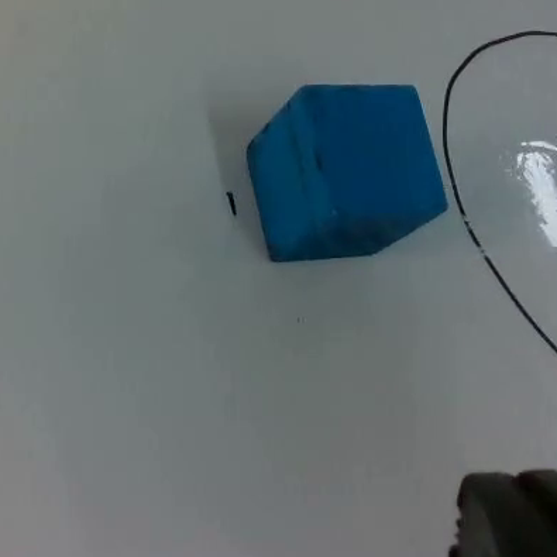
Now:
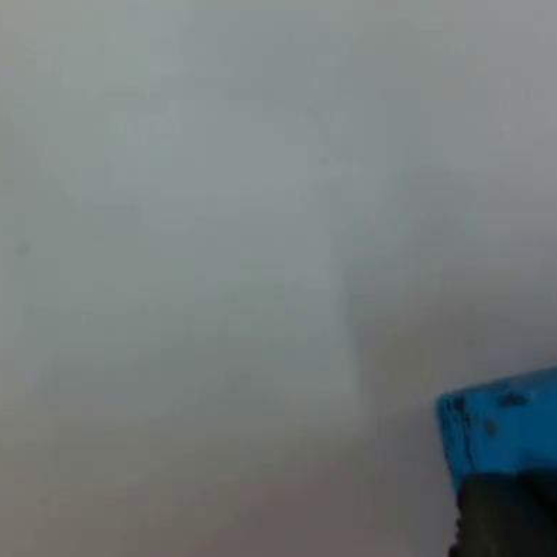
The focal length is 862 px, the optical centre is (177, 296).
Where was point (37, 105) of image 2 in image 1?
[140, 36]
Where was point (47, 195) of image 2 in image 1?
[144, 68]
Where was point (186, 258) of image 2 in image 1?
[196, 98]
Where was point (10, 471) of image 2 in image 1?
[131, 159]
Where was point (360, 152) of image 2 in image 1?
[266, 71]
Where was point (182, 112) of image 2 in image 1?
[195, 46]
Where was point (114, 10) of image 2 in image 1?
[169, 7]
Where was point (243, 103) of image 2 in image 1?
[218, 47]
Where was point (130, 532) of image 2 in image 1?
[175, 189]
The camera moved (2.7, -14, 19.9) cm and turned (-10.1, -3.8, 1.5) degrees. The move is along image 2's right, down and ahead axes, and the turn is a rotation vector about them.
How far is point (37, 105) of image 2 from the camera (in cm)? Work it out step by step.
Same point in image 1: (140, 36)
Lens distortion: small
With the camera's turn undone = (140, 36) rotated by (10.1, 3.8, -1.5) degrees = (187, -140)
Shift in y = -140 - 105 = -245 px
Pixels from centre = -140 - 296 = -436 px
Depth = (focal length * move down - pixels from centre * move ahead) / shift = (862 * (-14) - (-436) * 19.9) / (-245) = (-12068 - (-8676.4)) / (-245) = -3391.6 / (-245) = 13.8 cm
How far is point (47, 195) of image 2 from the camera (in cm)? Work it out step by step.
Same point in image 1: (144, 68)
Lens distortion: small
With the camera's turn undone = (144, 68) rotated by (10.1, 3.8, -1.5) degrees = (193, -104)
Shift in y = -104 - 195 = -299 px
Pixels from centre = -104 - 296 = -400 px
Depth = (focal length * move down - pixels from centre * move ahead) / shift = (862 * (-14) - (-400) * 19.9) / (-299) = (-12068 - (-7960)) / (-299) = -4108 / (-299) = 13.7 cm
